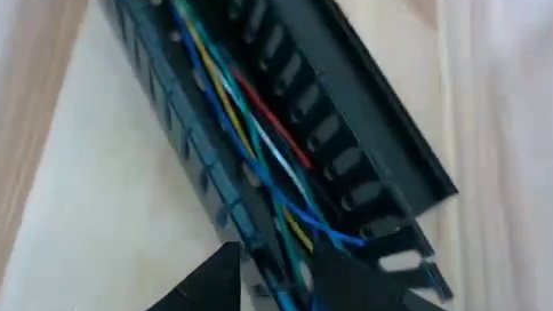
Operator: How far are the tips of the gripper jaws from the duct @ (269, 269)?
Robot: Distance is 0.025 m.
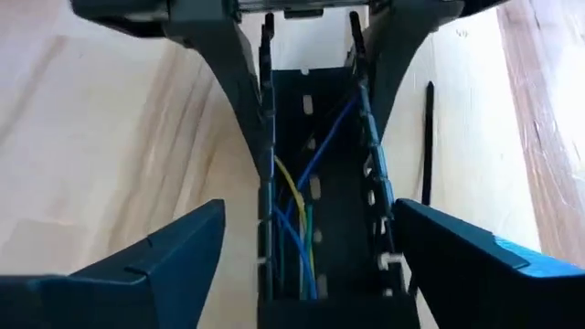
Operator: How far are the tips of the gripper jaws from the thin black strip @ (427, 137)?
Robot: Distance is 0.092 m.
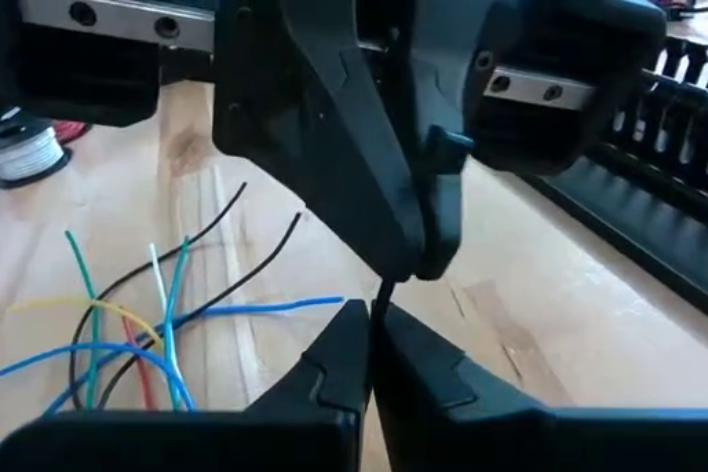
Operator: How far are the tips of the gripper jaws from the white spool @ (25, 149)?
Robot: Distance is 0.368 m.
